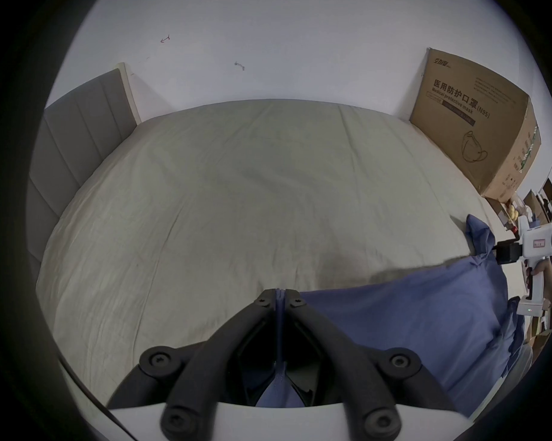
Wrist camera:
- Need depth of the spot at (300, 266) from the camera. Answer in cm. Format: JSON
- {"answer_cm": 20}
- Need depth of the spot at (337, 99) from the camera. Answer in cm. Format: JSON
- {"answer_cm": 65}
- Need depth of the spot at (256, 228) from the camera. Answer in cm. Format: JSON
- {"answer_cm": 23}
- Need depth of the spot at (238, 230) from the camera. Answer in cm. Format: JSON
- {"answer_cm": 23}
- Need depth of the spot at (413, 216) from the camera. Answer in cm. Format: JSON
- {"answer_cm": 24}
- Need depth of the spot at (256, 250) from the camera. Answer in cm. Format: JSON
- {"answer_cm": 21}
